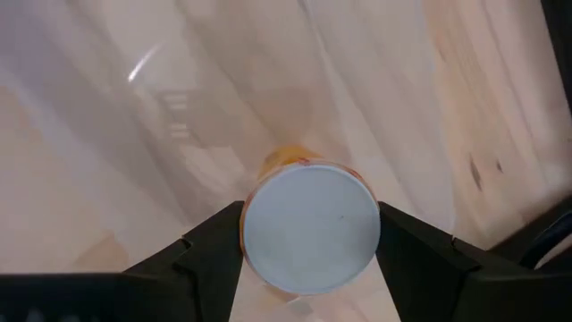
From where this photo was taken, how far away is the orange bottle at pixel column 308, row 227?
A: 0.178 metres
B: 0.090 metres
B

Which one is less deep in the scene, the surface at column 534, row 124 or the surface at column 310, row 203?
A: the surface at column 310, row 203
B: the surface at column 534, row 124
A

Find the distance between the surface at column 88, row 49 and the camera.
A: 0.095 metres
B: 0.148 metres
C: 0.358 metres
D: 0.230 metres
B

From where the camera is, is the surface at column 374, row 277 the more distant one compared to the surface at column 479, row 19?
A: No
B: Yes
B

